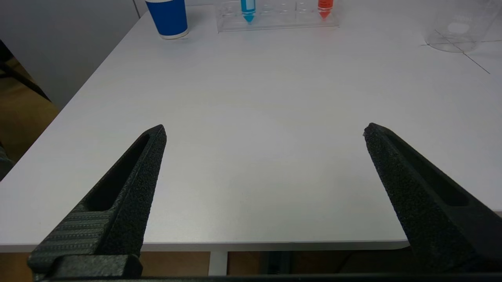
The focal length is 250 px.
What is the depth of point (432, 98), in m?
0.33
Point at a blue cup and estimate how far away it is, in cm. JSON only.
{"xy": [164, 20], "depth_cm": 47.4}
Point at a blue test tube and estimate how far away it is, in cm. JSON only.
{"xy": [248, 14], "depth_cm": 50.9}
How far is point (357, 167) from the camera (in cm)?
26.4
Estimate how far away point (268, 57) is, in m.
0.43
